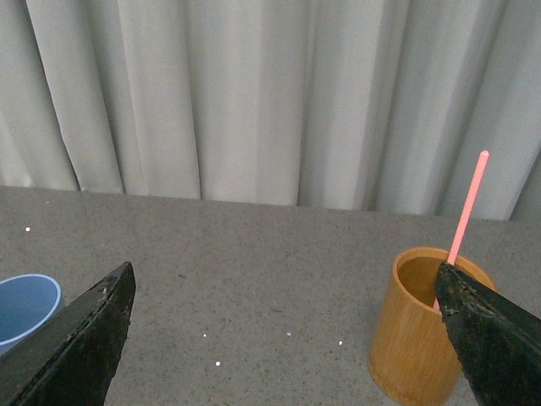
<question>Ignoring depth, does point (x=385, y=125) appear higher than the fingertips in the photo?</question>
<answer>Yes</answer>
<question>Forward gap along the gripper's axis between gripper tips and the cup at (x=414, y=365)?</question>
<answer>About 0.118 m</answer>
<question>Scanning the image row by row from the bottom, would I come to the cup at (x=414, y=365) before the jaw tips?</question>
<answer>Yes</answer>
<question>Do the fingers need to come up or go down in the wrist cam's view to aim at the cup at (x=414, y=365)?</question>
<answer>Down</answer>
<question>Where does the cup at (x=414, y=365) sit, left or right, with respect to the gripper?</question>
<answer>Right</answer>
